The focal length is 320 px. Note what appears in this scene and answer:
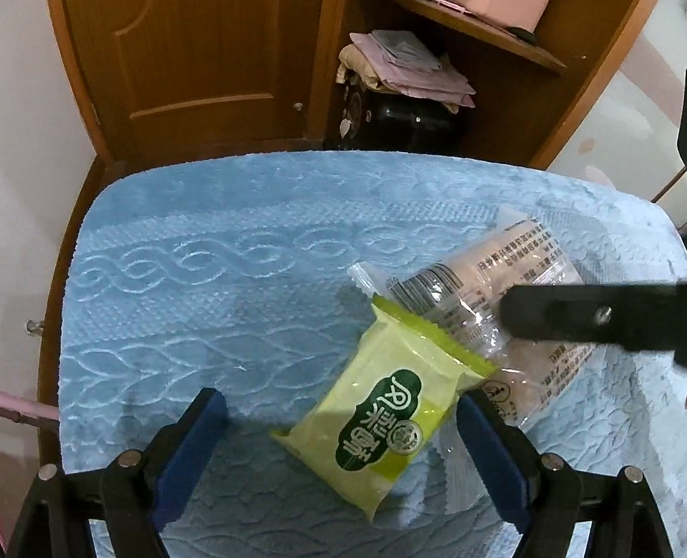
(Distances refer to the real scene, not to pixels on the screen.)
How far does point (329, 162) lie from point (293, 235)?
52 mm

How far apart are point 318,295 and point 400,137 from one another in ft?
2.42

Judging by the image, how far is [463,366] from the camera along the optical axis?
8.1 cm

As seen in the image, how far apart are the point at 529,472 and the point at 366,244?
10.8 centimetres

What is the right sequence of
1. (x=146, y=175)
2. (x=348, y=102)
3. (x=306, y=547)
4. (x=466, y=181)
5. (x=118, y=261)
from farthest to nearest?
(x=348, y=102), (x=466, y=181), (x=146, y=175), (x=118, y=261), (x=306, y=547)

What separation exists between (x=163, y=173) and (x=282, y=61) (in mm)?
993

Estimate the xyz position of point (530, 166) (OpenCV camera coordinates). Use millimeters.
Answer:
(400, -249, 582)

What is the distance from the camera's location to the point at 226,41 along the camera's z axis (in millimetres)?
759

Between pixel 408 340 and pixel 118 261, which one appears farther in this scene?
pixel 118 261

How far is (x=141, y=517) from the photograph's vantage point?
4.2 centimetres

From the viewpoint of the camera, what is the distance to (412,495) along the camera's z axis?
9.3 centimetres

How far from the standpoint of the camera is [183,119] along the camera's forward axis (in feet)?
3.15

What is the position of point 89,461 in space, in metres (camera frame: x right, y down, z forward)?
(-0.094, 0.064, 0.076)

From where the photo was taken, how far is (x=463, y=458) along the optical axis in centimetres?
9.6

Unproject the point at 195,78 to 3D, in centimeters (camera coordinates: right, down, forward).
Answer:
(-48.2, -68.1, 84.3)

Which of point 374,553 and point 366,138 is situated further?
point 366,138

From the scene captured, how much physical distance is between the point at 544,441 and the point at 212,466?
0.14 metres

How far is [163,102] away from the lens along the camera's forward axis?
877 millimetres

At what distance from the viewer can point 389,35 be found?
0.72 meters

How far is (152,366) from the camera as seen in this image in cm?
10.0

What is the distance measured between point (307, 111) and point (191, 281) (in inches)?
44.48

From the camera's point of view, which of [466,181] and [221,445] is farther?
[466,181]

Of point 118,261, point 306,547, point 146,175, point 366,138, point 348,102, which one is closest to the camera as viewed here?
point 306,547
